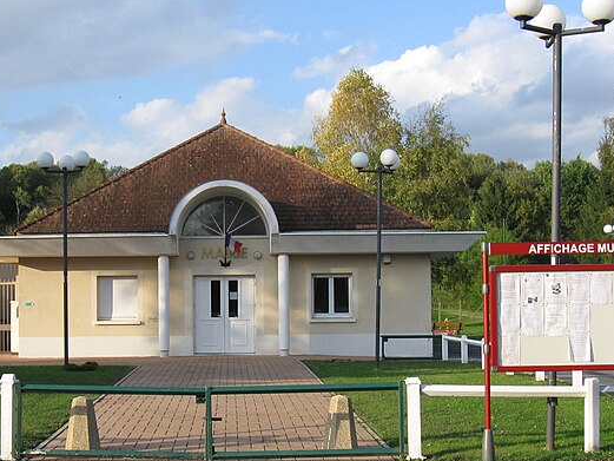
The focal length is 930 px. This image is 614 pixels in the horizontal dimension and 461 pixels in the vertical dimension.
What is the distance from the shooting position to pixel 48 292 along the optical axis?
26565mm

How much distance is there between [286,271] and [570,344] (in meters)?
16.1

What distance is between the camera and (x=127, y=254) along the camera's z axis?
25.8 m

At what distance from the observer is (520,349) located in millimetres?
10222

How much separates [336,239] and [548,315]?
52.1 feet

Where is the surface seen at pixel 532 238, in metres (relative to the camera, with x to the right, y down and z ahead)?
(16.42, 0.63, 69.26)

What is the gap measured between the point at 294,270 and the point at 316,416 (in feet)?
42.6

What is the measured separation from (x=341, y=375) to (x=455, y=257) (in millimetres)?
29075

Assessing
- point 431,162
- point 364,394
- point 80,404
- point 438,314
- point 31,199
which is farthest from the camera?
point 31,199

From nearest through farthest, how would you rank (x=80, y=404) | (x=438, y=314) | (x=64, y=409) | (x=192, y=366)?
(x=80, y=404), (x=64, y=409), (x=192, y=366), (x=438, y=314)

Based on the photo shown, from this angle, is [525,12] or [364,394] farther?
[364,394]

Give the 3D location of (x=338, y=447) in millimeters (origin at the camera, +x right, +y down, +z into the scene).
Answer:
(366, 2496, 10676)

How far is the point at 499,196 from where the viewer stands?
6677cm

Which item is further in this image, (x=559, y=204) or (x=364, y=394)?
(x=364, y=394)

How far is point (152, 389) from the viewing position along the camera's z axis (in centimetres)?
981

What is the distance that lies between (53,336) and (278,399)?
12255 mm

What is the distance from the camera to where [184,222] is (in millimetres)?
26607

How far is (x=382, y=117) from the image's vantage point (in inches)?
1923

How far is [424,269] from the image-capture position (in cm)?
2711

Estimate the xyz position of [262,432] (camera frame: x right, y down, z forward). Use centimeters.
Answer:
(-60, 272, 1245)

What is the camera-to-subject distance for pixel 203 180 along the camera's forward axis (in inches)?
1130

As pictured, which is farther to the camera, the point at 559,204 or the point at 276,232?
the point at 276,232

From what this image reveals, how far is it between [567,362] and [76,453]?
5.54m
